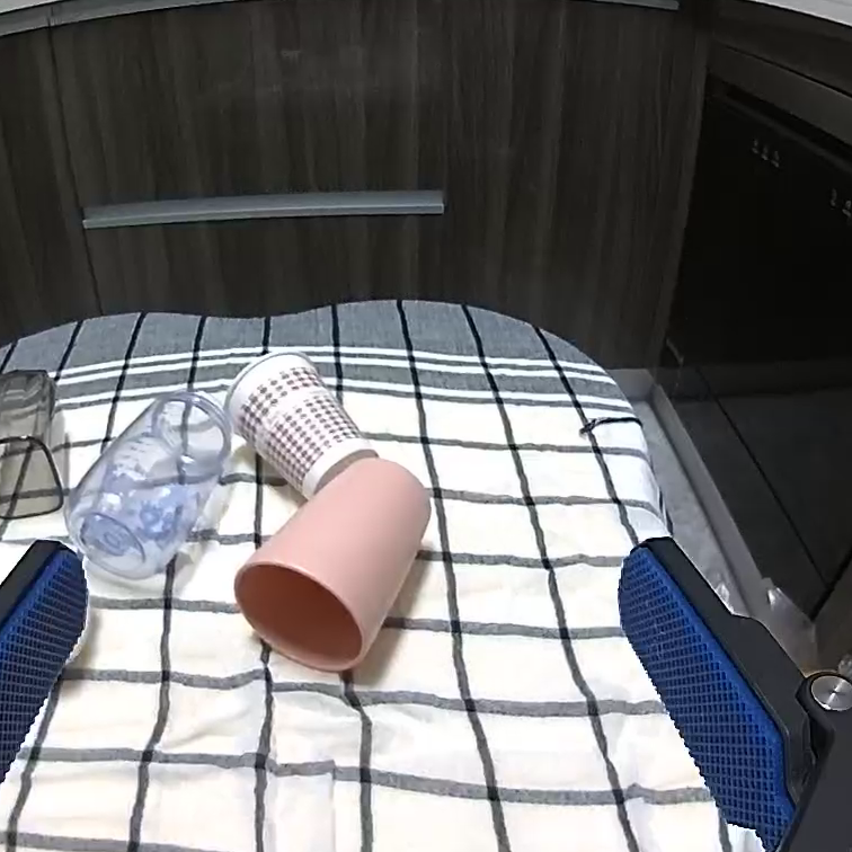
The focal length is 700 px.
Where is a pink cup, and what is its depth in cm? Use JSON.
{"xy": [344, 532], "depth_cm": 32.9}
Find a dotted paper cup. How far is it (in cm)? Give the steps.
Location: (282, 405)
Endpoints: (257, 449), (333, 394)
Apparent span = √((333 - 257)² + (449 - 394)²) = 94 px
Physical span ≈ 5.9 cm
Distance = focal length × physical span / apparent span = 700 × 5.9 / 94 = 43.9 cm
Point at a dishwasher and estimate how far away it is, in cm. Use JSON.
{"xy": [833, 253], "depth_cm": 63.0}
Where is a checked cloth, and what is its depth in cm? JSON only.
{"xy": [476, 837], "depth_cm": 24.7}
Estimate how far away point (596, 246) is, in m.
1.09
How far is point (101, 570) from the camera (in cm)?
38.9
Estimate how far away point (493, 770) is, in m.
0.28
